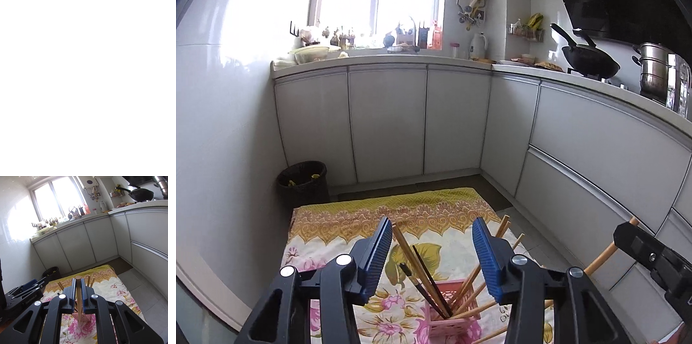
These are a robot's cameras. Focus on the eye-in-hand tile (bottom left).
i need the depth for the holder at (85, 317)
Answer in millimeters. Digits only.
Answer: 289
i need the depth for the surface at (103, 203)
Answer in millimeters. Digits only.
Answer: 1265
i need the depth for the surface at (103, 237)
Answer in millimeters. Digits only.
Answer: 1126
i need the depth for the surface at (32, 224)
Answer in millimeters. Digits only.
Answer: 1136
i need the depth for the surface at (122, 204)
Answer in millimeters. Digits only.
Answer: 1079
